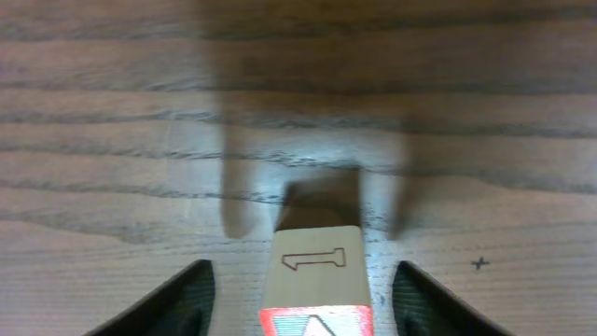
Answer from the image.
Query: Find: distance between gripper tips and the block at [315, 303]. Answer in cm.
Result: 1.9
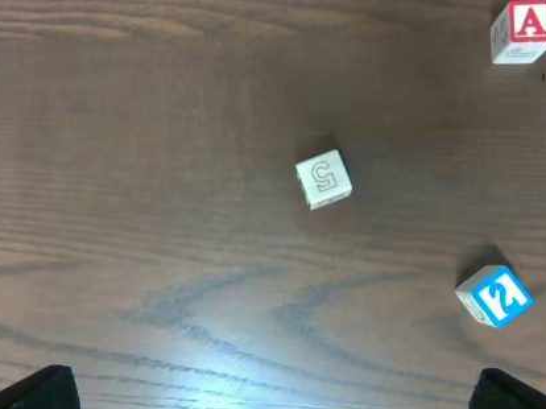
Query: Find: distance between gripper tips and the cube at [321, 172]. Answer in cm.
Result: 21.0
